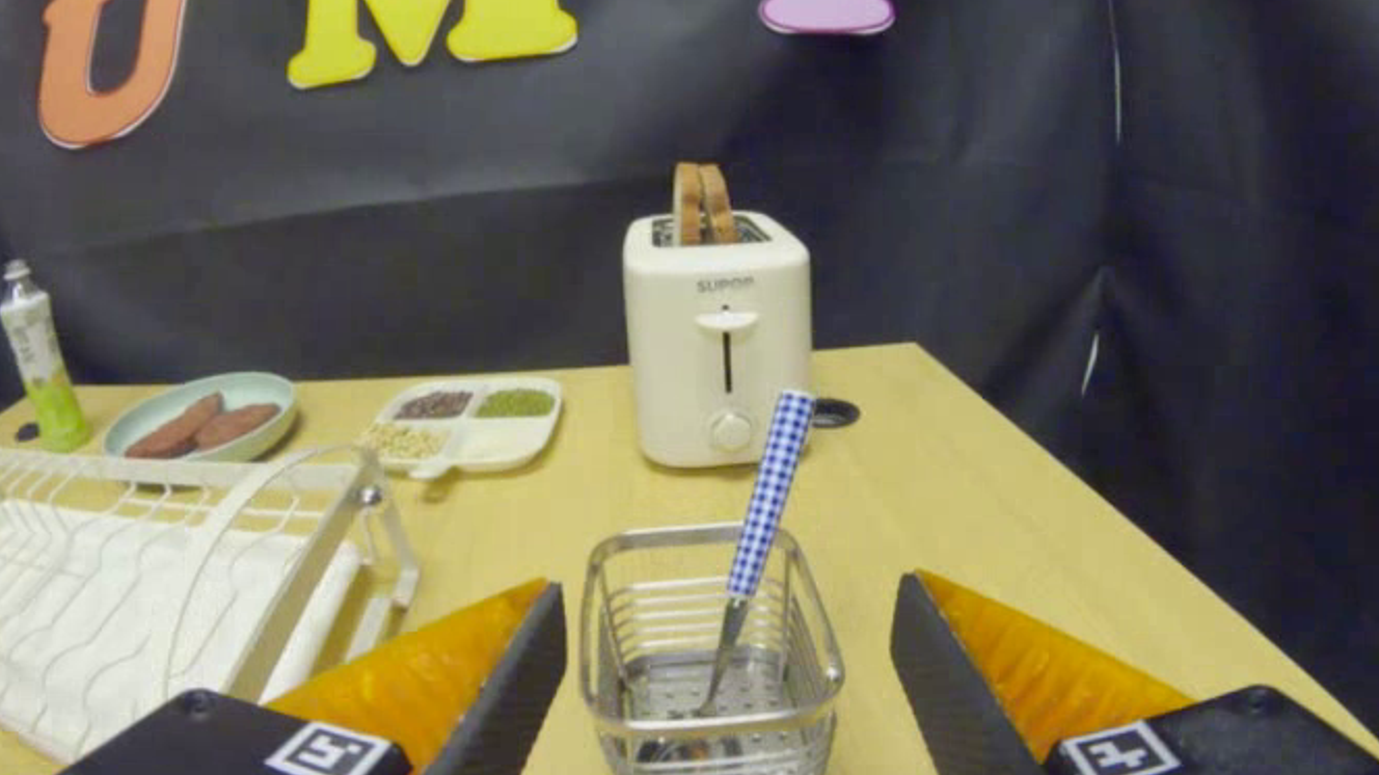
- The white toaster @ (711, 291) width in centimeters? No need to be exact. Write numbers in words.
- twelve centimetres
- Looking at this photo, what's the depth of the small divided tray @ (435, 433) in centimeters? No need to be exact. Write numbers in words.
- fifty centimetres
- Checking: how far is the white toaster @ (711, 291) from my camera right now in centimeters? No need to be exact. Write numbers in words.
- forty-one centimetres
